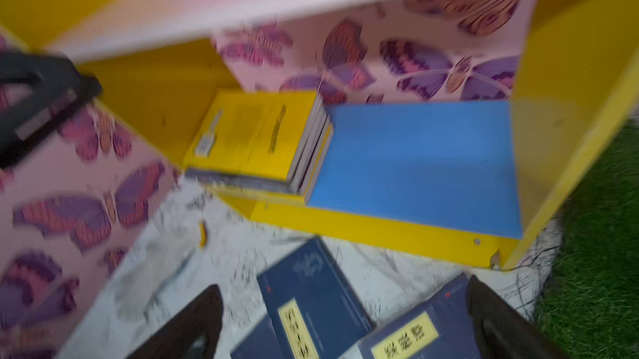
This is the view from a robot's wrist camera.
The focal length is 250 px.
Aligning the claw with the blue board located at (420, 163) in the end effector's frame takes 10.8cm right and 8.0cm down.
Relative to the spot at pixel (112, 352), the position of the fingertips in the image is higher.
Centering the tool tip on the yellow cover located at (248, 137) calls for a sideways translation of 15.4cm left.
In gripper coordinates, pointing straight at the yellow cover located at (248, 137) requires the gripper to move down.
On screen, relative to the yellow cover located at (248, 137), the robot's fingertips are lower.
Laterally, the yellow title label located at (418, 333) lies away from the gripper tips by 10.3cm right.
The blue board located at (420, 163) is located 29.1cm from the end effector's fingertips.
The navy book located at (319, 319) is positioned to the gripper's left.
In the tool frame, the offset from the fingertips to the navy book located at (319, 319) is 4.2cm left, 30.5cm down and 18.5cm forward.
